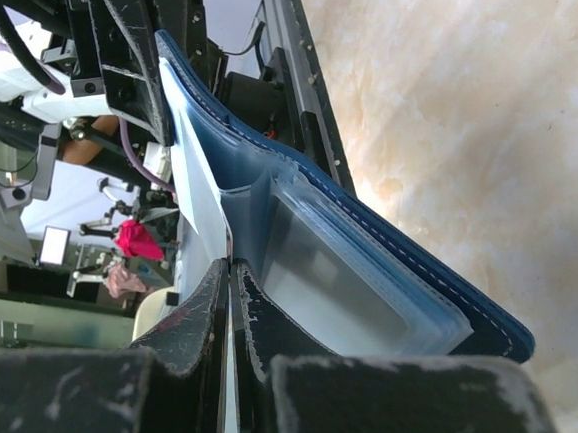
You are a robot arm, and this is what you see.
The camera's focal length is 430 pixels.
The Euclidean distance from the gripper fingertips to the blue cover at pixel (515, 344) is 3.3in.
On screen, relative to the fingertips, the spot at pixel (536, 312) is lower.
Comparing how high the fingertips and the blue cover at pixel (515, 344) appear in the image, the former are higher.
